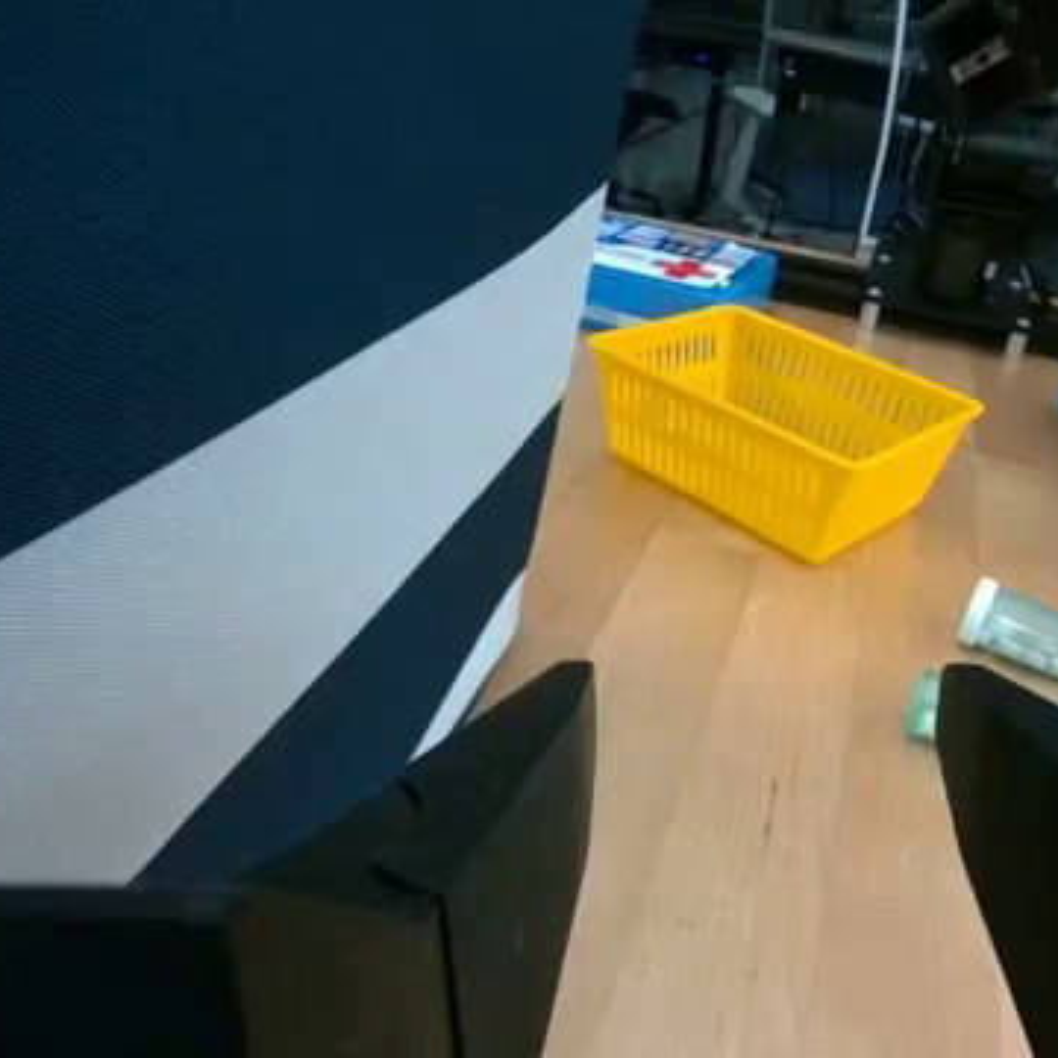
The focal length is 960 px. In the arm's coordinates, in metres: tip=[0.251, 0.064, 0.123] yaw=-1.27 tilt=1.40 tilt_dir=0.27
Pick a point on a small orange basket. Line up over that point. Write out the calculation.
Small orange basket: pixel (759, 454)
Where the gripper would land: below the image
Gap right in the image ≈ 0.041 m
Gap up in the image ≈ 0.294 m
Image right, in the arm's axes = (cos(yaw), sin(yaw)) = (cos(-1.27), sin(-1.27)) = (0.296, -0.955)
Image up, in the arm's axes = (-sin(yaw), cos(yaw)) = (0.955, 0.296)
Move = gap right * image right + gap up * image up = 0.041 * (0.296, -0.955) + 0.294 * (0.955, 0.296) = (0.293, 0.048) m
Target = tip + move = (0.251, 0.064) + (0.293, 0.048) = (0.544, 0.112) m
Length of the move = sqrt(0.293^2 + 0.048^2) = 0.297 m
Lined up before moving (within 0.02 m)? 0.297 >= 0.02, so no
